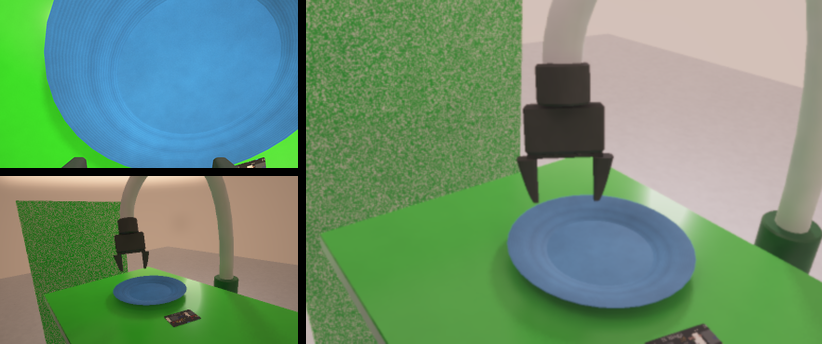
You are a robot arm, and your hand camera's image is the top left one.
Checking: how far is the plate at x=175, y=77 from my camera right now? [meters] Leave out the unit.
0.180
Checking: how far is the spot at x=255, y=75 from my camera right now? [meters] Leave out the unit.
0.186
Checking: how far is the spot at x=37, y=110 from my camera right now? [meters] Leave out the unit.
0.193
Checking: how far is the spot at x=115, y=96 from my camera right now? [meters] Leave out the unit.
0.184
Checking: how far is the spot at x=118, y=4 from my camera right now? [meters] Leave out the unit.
0.136
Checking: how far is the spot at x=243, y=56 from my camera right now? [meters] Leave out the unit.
0.173
